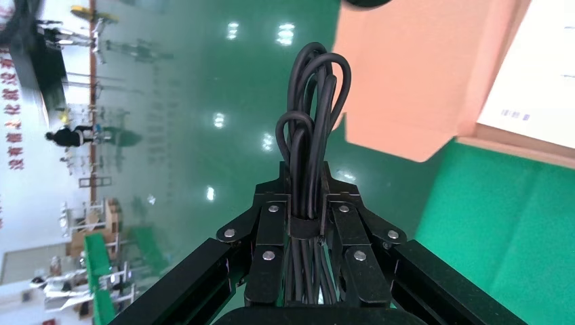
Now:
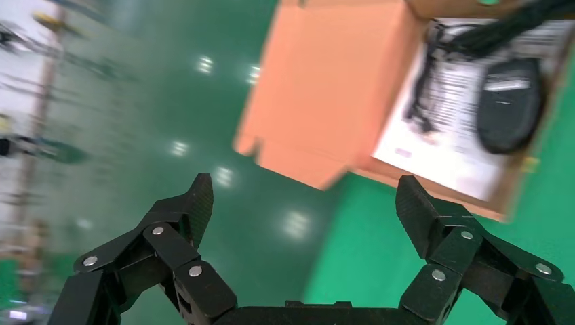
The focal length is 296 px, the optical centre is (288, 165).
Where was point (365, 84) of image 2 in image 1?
[470, 41]
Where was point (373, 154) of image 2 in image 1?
[478, 120]
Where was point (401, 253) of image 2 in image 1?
[520, 218]
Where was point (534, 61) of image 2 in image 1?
out of view
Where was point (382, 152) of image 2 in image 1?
[491, 112]
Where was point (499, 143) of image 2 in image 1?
out of view
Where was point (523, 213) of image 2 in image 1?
out of view
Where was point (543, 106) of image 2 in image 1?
out of view
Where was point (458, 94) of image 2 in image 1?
out of view
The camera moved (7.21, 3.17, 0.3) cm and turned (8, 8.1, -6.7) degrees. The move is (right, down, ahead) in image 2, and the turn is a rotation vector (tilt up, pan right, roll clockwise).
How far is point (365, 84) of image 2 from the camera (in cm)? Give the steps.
In image 1: (470, 41)
Lens distortion: small
Corrected for the turn = (470, 41) rotated by (-8, -8.1, 6.7) degrees = (420, 111)
Parallax in x = 420 - 365 = 55 px
Pixels from centre = 420 - 288 = 132 px
Depth = (focal length * move right - pixels from centre * move ahead) / parallax = (296 * 7.21 - 132 * 0.3) / 55 = (2134.16 - 39.6) / 55 = 2094.56 / 55 = 38.1 cm
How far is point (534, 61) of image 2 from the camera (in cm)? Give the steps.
In image 1: out of view, so can't triangulate
Depth: about 29.6 cm
